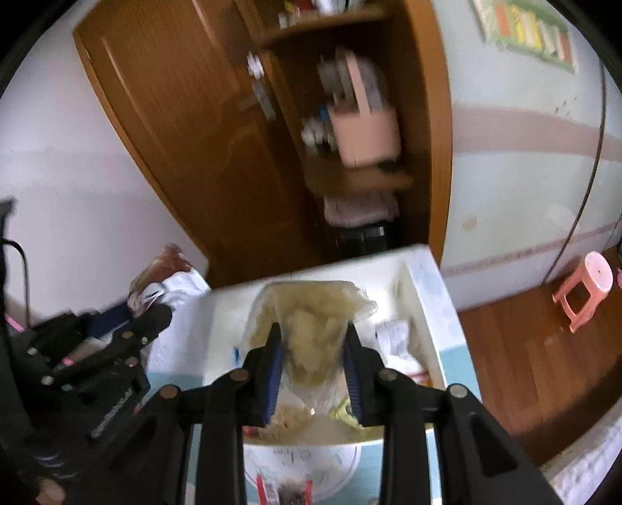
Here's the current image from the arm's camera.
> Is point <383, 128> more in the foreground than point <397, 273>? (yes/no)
No
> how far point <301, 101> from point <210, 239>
102.1cm
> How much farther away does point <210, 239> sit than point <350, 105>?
83.7cm
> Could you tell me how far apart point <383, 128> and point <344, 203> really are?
39.1cm
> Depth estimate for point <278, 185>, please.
117.5cm
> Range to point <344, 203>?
88.1cm
